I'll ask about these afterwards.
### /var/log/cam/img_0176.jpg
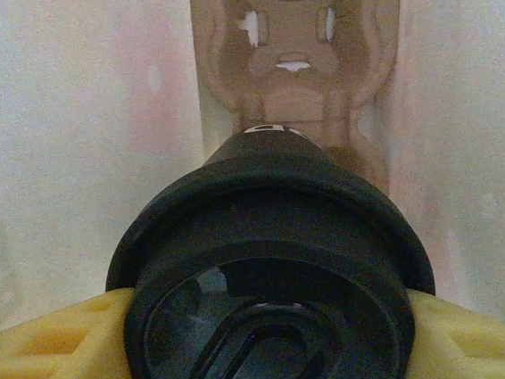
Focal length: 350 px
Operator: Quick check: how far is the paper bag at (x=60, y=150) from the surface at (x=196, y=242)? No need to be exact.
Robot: 9 inches
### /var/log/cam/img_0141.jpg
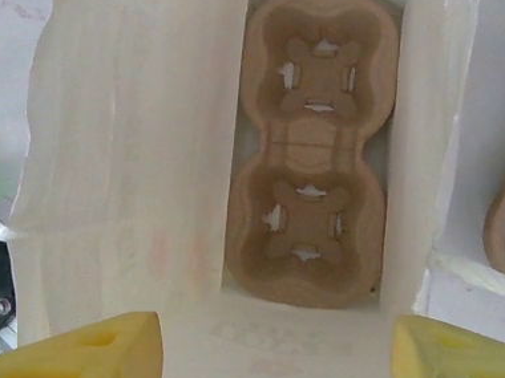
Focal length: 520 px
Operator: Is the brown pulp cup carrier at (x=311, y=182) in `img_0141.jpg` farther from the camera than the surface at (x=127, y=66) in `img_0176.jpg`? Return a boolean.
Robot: true
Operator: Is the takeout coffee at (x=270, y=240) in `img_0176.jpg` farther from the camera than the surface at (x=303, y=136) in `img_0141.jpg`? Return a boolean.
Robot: false
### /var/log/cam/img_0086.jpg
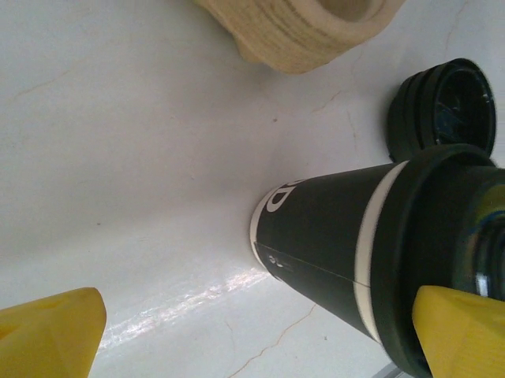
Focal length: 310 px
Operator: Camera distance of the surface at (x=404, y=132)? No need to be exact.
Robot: 9 inches
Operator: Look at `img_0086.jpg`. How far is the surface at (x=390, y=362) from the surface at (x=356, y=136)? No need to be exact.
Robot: 8 inches
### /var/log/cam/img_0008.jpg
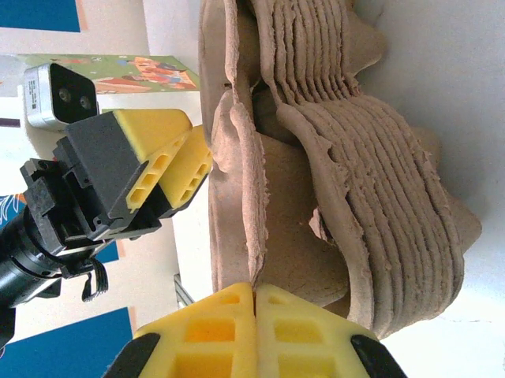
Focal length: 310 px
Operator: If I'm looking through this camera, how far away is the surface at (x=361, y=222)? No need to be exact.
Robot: 4 inches
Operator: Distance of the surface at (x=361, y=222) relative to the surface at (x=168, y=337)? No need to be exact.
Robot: 3 inches
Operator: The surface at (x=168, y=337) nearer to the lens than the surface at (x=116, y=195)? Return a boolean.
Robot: true
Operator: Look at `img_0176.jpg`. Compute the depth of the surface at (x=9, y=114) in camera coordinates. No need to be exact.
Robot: 10 inches
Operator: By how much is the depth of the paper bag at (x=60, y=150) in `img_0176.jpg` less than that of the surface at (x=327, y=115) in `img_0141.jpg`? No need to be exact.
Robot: 4 inches
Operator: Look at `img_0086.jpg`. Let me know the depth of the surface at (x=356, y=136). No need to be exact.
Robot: 9 inches
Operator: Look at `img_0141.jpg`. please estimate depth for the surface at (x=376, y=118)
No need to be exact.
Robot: 13 inches
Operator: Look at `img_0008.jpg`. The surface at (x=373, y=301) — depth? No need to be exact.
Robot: 4 inches
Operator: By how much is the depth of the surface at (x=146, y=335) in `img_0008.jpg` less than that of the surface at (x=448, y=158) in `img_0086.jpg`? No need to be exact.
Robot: 2 inches
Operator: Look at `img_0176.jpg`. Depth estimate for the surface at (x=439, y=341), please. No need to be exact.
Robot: 3 inches
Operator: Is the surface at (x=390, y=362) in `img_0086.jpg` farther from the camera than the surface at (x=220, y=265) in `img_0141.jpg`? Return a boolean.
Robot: false
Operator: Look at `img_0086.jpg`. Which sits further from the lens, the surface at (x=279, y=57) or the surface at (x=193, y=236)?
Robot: the surface at (x=193, y=236)
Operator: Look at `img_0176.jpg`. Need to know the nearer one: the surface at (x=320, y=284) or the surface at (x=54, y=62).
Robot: the surface at (x=320, y=284)
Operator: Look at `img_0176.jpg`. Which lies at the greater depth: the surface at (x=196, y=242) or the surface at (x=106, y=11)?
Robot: the surface at (x=106, y=11)
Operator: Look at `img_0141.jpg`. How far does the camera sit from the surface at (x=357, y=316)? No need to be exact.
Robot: 13 inches
